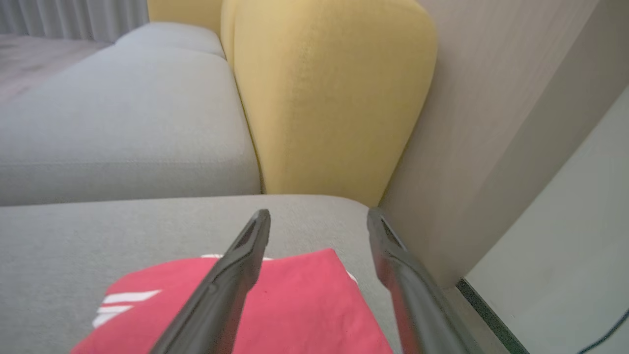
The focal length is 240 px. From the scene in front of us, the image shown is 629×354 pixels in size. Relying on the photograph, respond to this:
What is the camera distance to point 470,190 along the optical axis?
457 millimetres

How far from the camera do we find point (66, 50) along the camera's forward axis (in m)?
2.085

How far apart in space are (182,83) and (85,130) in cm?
37.0

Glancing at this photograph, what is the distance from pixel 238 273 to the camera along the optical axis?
0.249 ft

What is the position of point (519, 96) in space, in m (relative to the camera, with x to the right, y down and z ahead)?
(0.317, -0.156, 0.364)

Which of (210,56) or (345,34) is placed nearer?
(345,34)

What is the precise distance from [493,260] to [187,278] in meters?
0.772

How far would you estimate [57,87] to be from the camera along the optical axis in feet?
1.806

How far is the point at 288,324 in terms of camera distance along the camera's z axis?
0.594 feet

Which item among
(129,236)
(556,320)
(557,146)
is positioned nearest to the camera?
(129,236)

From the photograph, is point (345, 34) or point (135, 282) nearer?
point (135, 282)

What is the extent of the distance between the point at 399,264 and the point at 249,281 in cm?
5.1

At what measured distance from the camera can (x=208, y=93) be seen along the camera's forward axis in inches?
28.39

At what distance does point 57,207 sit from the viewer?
279mm

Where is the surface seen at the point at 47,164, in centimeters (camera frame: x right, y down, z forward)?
(-45.2, -5.5, 38.9)

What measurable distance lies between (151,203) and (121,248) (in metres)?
0.091

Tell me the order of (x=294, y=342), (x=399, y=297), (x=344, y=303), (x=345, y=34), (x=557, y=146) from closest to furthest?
1. (x=399, y=297)
2. (x=294, y=342)
3. (x=344, y=303)
4. (x=345, y=34)
5. (x=557, y=146)

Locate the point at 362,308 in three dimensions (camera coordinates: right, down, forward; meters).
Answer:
(0.041, 0.095, 0.206)

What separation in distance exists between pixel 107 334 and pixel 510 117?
546mm

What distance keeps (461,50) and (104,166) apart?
0.673 metres

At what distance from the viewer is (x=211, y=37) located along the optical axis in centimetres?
180.7

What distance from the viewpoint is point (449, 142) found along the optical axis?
0.480m

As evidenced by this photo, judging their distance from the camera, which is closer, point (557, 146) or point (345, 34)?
point (345, 34)
